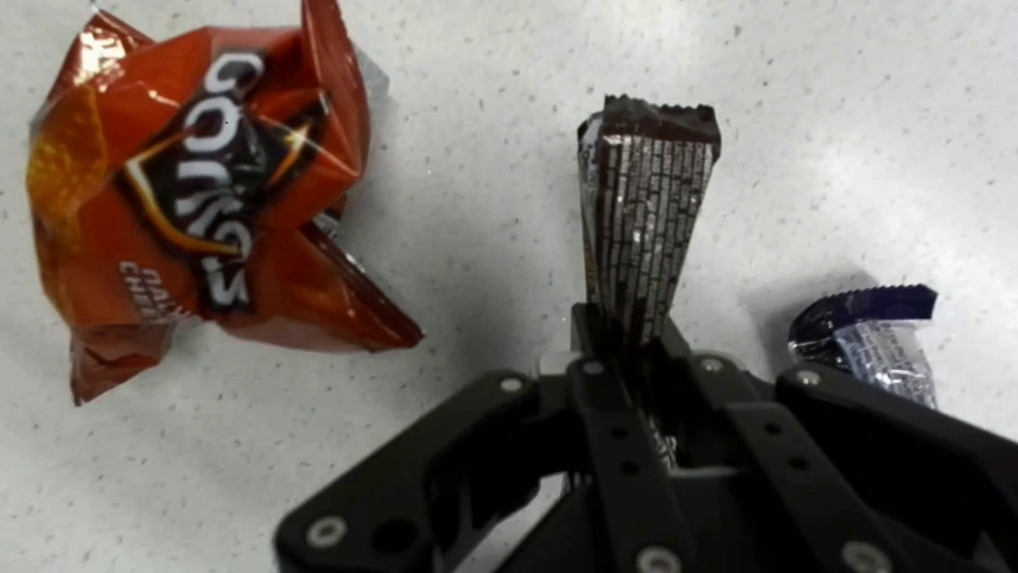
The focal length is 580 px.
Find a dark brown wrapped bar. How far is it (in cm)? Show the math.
Location: (656, 211)
Edges: (623, 335), (654, 104)
Size in the image = sqrt((654 - 623)**2 + (335 - 104)**2) = 233 px
Physical size ~ 5.6 cm
Distance from the camera = focal length * physical size / size in the image = 580 * 5.6 / 233 = 13.9 cm
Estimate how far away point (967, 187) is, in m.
0.197
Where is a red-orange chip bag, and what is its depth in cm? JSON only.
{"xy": [199, 199], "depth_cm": 14.2}
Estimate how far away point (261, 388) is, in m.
0.234
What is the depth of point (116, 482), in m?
0.247
